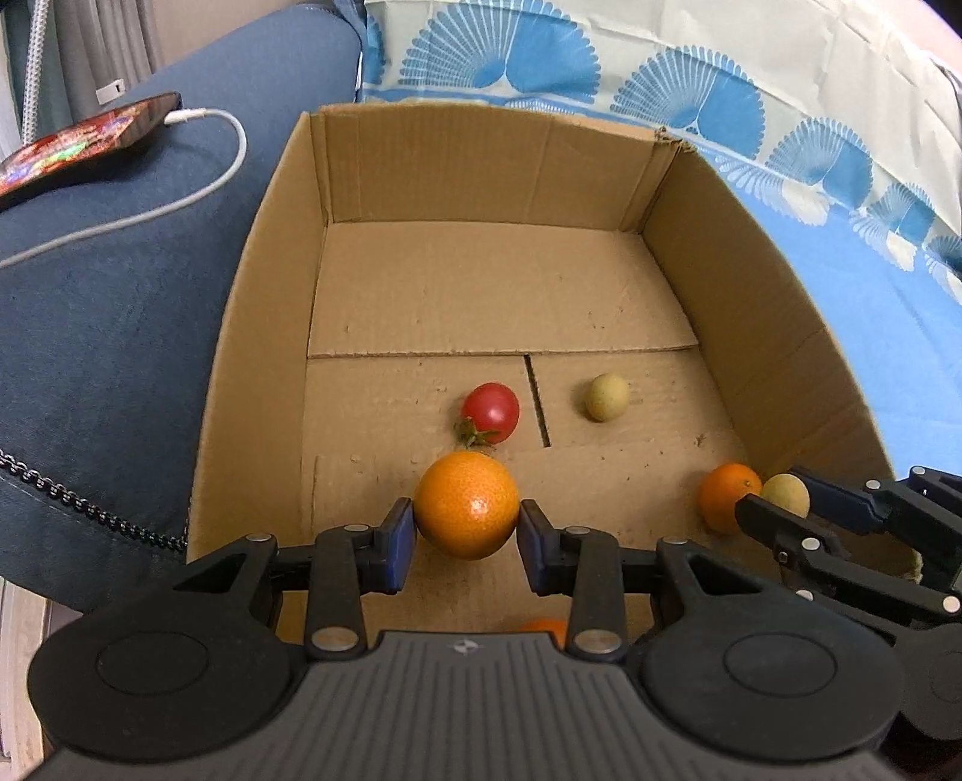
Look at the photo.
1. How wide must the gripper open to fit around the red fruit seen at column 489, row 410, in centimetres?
3.1 cm
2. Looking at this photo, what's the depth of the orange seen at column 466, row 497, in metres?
0.133 m
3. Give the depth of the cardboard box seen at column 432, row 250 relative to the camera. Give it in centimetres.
31.4 cm
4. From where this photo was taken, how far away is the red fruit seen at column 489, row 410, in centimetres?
22.9 cm
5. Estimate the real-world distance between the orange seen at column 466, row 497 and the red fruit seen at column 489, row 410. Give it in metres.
0.100 m
